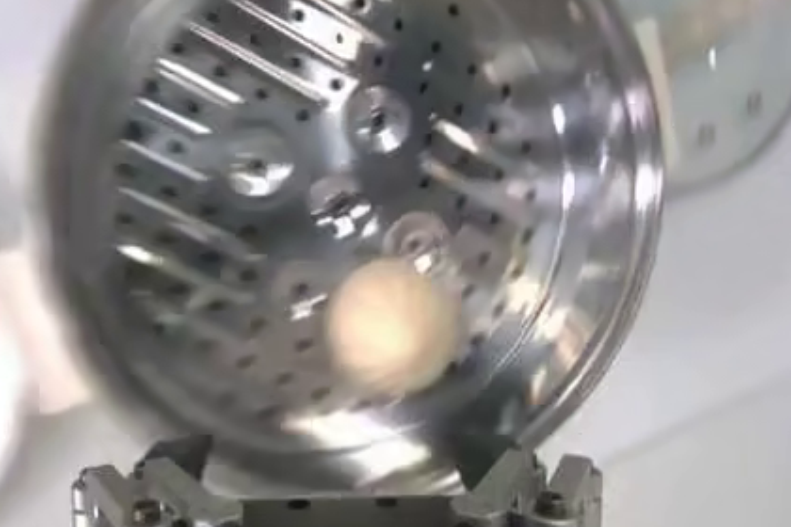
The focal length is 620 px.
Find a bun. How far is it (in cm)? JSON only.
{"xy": [387, 324], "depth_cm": 33.6}
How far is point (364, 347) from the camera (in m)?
0.336
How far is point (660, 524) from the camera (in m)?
0.626
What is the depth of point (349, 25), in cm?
34.1
